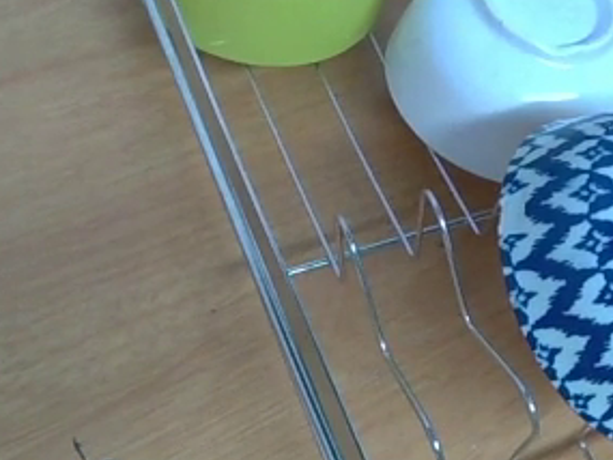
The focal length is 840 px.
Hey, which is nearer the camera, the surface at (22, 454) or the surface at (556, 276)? The surface at (556, 276).
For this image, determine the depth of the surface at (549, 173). Around 9.8 inches.
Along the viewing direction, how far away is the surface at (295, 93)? Around 15.0 inches.
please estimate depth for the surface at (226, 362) Around 12.5 inches.
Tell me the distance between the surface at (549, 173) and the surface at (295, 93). Around 6.3 inches.
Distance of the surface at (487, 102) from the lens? Around 12.3 inches.
